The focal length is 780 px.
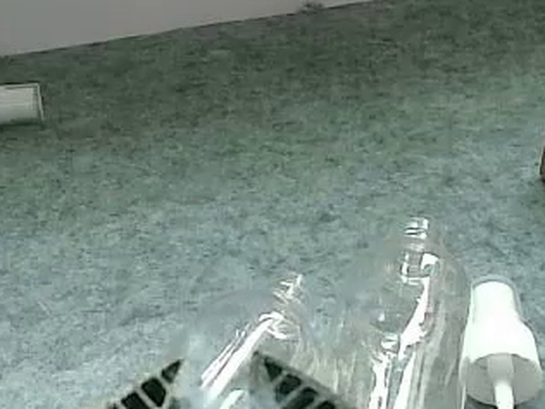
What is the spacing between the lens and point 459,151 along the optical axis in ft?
1.165

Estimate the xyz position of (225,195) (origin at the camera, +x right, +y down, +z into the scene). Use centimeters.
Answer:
(-2.0, -0.4, 32.6)

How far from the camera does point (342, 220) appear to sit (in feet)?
1.030

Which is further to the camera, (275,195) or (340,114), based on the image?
(340,114)

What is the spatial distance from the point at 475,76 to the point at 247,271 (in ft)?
0.617

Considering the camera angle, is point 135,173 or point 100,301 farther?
point 135,173

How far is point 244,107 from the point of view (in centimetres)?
38.3

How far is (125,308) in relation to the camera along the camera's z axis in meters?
0.271

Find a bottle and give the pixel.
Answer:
(259, 323)

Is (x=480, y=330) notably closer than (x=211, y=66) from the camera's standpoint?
Yes

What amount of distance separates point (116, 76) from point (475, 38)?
0.646ft

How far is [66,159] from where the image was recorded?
1.133ft

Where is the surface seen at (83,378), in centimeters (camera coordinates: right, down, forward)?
(-6.1, 5.6, 24.4)

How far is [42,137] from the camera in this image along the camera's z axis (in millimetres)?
360

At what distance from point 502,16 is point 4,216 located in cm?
30.7

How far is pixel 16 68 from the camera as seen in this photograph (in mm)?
414

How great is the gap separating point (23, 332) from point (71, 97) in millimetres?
164

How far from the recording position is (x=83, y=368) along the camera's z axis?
248mm
